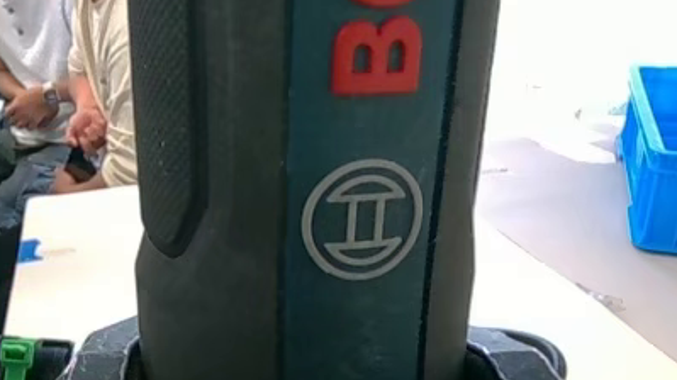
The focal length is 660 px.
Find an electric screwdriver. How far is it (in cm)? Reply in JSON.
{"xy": [316, 9], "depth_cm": 5.4}
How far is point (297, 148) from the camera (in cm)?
5.7
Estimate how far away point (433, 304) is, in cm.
6.4
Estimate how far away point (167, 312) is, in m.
0.068
